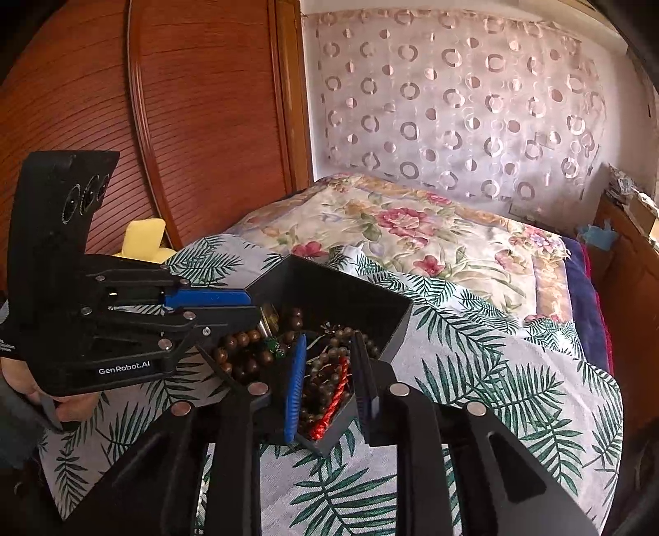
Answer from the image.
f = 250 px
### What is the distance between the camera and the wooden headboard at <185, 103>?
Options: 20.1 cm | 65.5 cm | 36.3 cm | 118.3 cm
65.5 cm

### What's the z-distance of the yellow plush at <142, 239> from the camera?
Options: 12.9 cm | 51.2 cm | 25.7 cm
51.2 cm

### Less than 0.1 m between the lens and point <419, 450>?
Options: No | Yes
Yes

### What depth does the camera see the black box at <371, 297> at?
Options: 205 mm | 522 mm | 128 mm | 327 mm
205 mm

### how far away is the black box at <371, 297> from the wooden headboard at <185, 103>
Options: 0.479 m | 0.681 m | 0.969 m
0.969 m

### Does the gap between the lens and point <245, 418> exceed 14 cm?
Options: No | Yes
No

